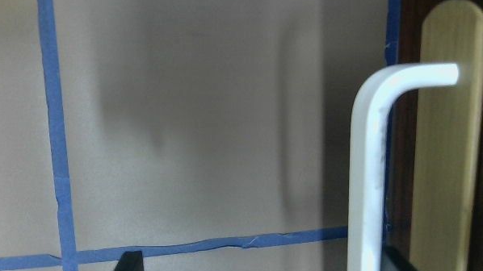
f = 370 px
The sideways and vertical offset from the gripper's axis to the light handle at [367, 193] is 4.0 cm right and 3.3 cm up.
